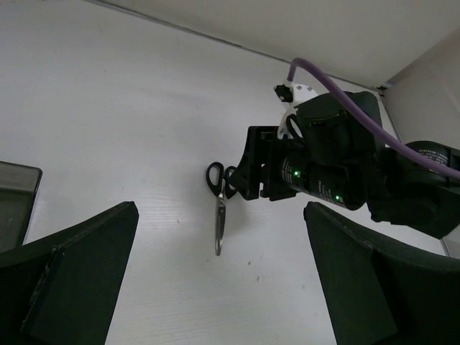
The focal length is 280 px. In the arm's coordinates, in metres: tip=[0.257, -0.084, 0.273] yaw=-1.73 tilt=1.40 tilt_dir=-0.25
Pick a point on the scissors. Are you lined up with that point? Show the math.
Scissors: at (219, 215)
Going straight down, the gripper lands at: (138, 277)
Gap right in the image ≈ 0.112 m
Gap up in the image ≈ 0.101 m
Image right, in the arm's axes = (cos(yaw), sin(yaw)) = (cos(-1.73), sin(-1.73)) = (-0.159, -0.987)
Image up, in the arm's axes = (-sin(yaw), cos(yaw)) = (0.987, -0.159)
Move = gap right · image right + gap up · image up = 0.112 · (-0.159, -0.987) + 0.101 · (0.987, -0.159) = (0.082, -0.127) m
Target = tip + move = (0.257, -0.084) + (0.082, -0.127) = (0.339, -0.211) m
Distance to move = √(0.082² + (-0.127)²) = 0.151 m
Lined up (within 0.02 m)? 0.151 ≥ 0.02, so no
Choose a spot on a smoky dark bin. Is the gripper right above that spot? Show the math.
Smoky dark bin: at (14, 190)
Going straight down, the gripper lands at: (138, 277)
Gap right in the image ≈ -0.162 m
Gap up in the image ≈ 0.089 m
Image right, in the arm's axes = (cos(yaw), sin(yaw)) = (cos(-1.73), sin(-1.73)) = (-0.159, -0.987)
Image up, in the arm's axes = (-sin(yaw), cos(yaw)) = (0.987, -0.159)
Move = gap right · image right + gap up · image up = -0.162 · (-0.159, -0.987) + 0.089 · (0.987, -0.159) = (0.114, 0.146) m
Target = tip + move = (0.257, -0.084) + (0.114, 0.146) = (0.371, 0.062) m
Distance to move = √(0.114² + 0.146²) = 0.185 m
Lined up (within 0.02 m)? 0.185 ≥ 0.02, so no
